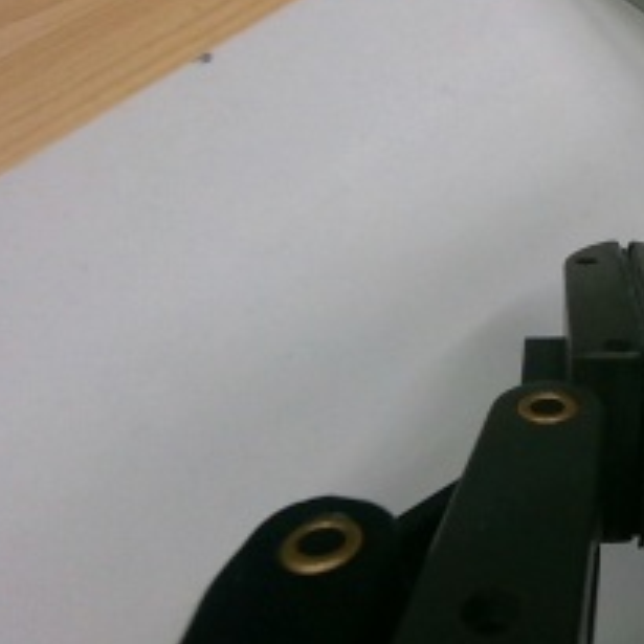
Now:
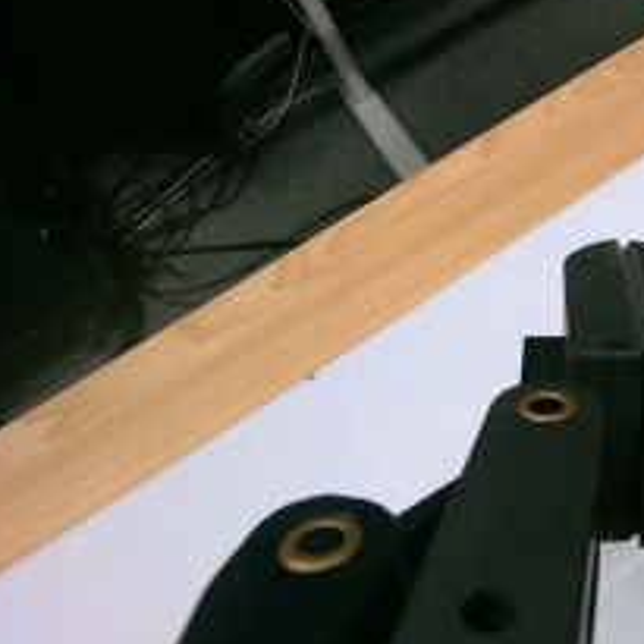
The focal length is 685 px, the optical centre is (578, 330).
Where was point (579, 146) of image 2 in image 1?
out of view
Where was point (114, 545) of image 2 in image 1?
out of view
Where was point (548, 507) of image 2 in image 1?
on the gripper
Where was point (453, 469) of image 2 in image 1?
[484, 196]
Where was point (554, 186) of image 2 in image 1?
out of view
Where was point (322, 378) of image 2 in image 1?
[223, 60]
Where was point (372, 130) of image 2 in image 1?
out of view
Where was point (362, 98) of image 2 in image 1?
out of view
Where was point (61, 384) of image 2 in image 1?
out of view
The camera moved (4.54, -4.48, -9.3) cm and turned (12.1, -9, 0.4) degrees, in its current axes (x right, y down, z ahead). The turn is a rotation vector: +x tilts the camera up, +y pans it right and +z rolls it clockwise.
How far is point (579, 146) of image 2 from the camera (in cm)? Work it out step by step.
In image 1: out of view, so can't triangulate
Depth by eye ≈ 34.6 cm
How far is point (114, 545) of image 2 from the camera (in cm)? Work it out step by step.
In image 1: out of view, so can't triangulate
Depth by eye ≈ 24.3 cm
